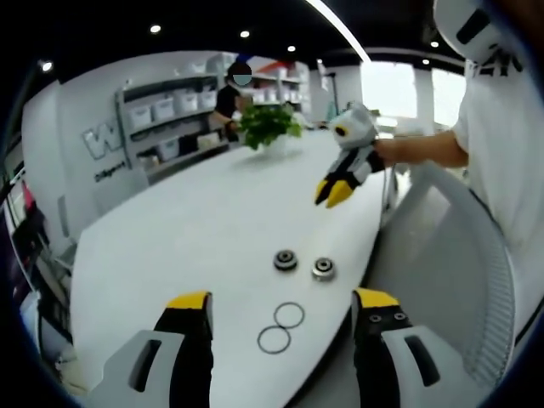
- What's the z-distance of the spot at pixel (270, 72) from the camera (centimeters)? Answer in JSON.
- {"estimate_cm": 292.9}
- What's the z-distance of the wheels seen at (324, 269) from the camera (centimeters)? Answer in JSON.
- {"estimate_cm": 27.5}
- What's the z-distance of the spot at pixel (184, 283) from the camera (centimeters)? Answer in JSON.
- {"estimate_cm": 29.7}
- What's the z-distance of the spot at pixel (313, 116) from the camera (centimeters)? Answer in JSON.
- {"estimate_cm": 478.5}
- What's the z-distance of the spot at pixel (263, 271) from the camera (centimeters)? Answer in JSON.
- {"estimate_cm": 31.3}
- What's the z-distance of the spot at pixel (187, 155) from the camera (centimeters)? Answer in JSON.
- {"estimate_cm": 204.9}
